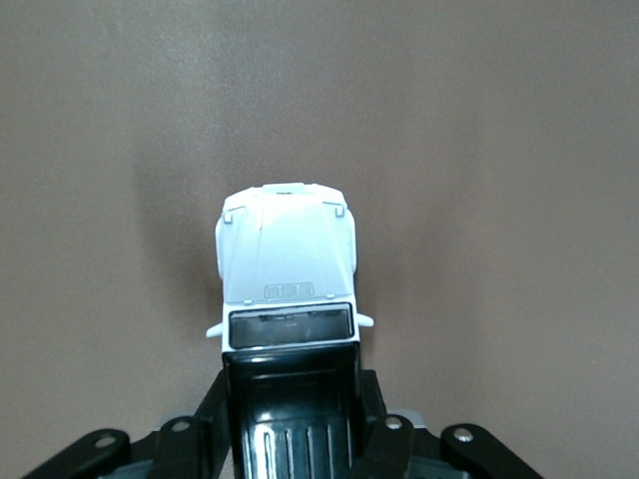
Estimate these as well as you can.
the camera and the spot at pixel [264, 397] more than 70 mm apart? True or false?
True
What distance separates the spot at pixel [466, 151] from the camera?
168 mm
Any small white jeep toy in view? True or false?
True
